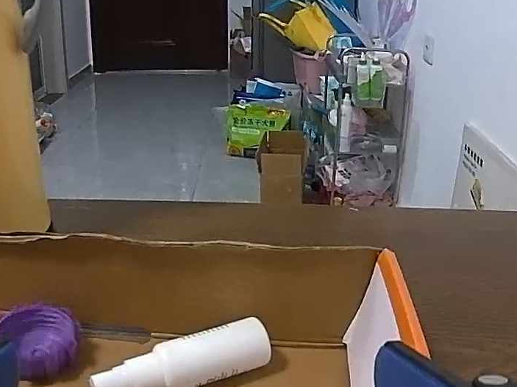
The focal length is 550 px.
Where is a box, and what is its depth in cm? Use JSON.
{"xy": [280, 158], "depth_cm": 200.7}
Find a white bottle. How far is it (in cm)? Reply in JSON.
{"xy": [219, 353], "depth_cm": 27.8}
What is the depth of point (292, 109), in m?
2.583
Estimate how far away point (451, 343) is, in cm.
31.4
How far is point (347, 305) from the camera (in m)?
0.300
